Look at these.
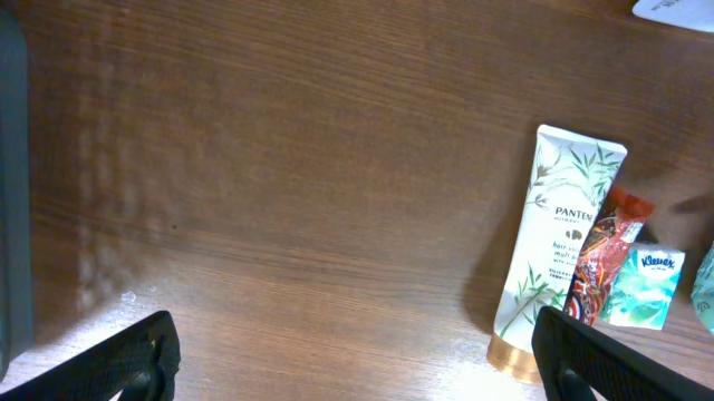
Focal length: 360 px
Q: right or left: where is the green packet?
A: right
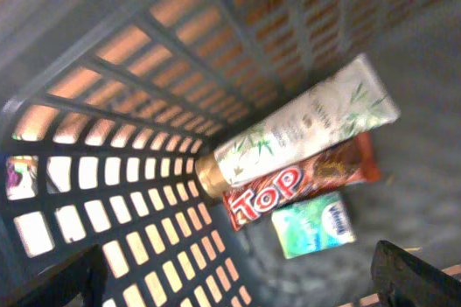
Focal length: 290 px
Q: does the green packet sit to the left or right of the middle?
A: right
